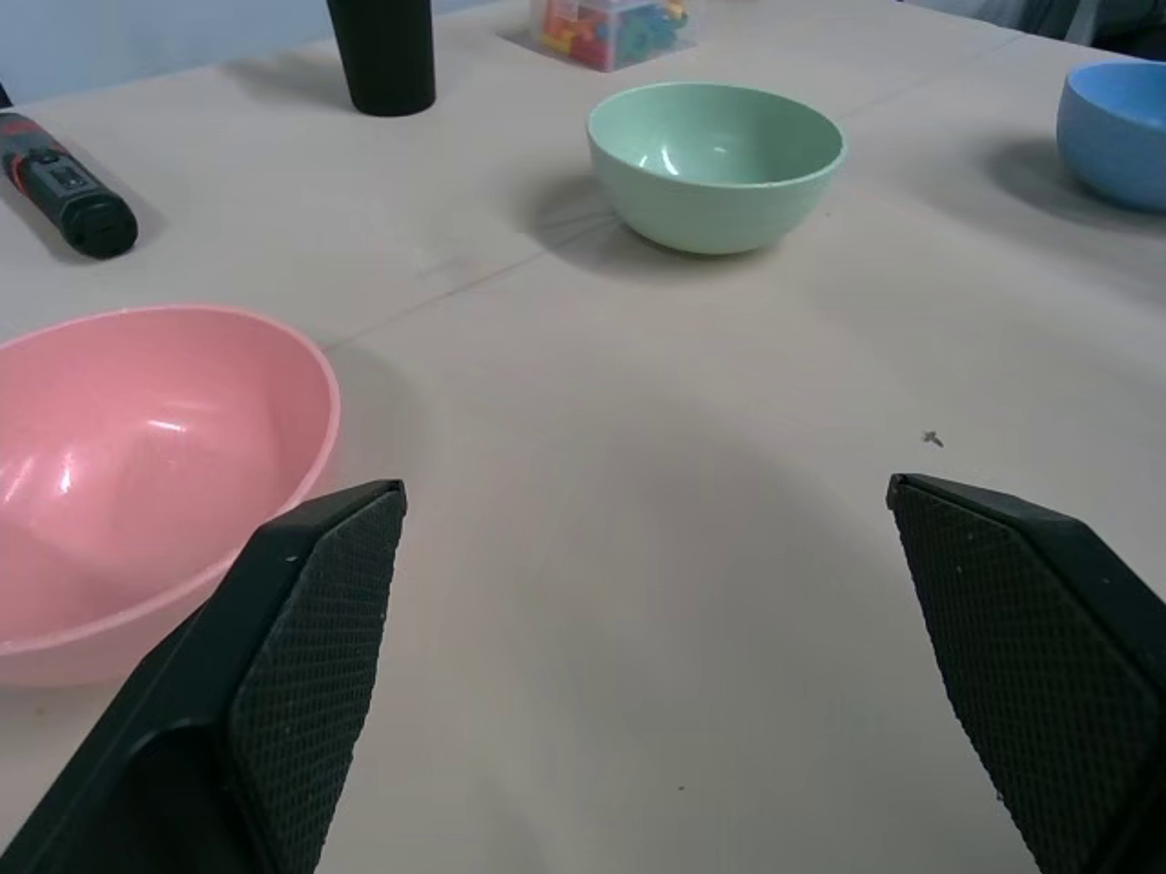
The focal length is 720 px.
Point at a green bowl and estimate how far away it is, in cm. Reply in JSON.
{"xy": [711, 168], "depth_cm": 42.4}
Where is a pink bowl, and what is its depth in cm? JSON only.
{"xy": [164, 428], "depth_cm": 27.4}
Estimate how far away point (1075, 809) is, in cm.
6.5
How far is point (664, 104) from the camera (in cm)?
41.3
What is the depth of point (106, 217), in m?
0.37
